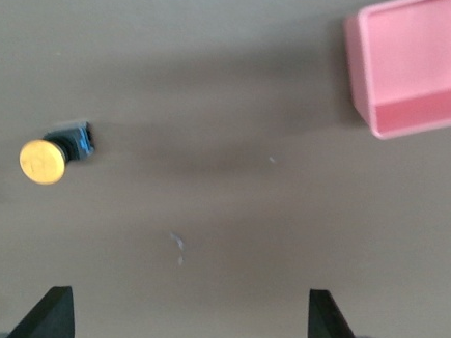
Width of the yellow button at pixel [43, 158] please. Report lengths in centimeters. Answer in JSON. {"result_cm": 3.8}
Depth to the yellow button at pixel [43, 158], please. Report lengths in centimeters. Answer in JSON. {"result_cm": 33.9}
